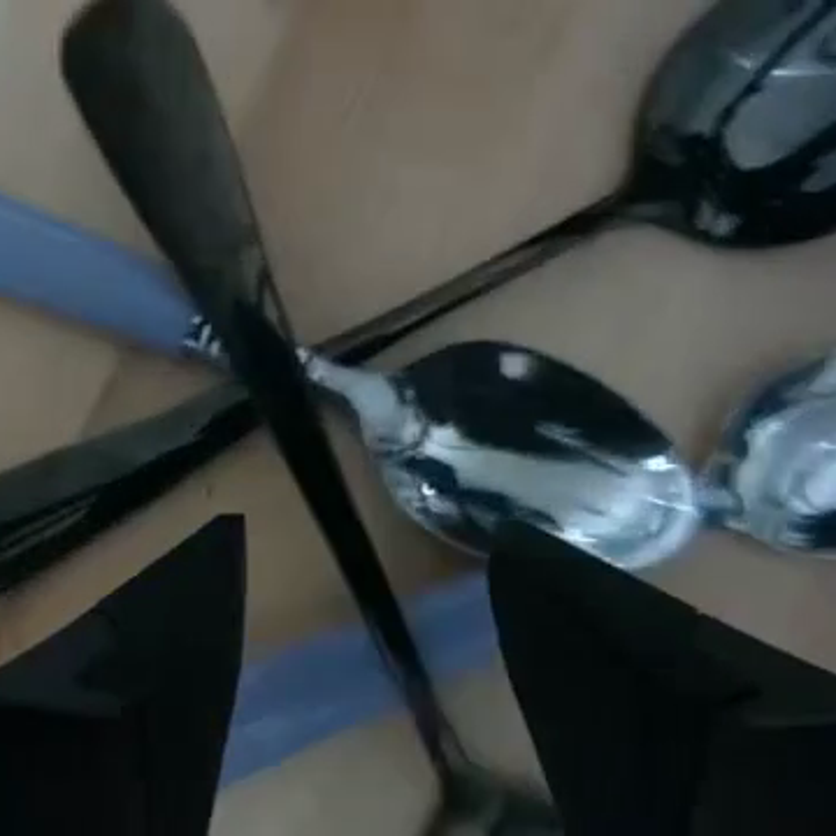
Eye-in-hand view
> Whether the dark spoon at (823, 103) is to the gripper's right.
Yes.
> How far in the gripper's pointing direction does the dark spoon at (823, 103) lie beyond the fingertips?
Approximately 31 mm.
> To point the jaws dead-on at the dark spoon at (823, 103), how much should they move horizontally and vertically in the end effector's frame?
Right: 71 mm and up: 63 mm.
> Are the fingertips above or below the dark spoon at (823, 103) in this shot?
Below.
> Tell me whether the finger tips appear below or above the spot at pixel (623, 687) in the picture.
Above.
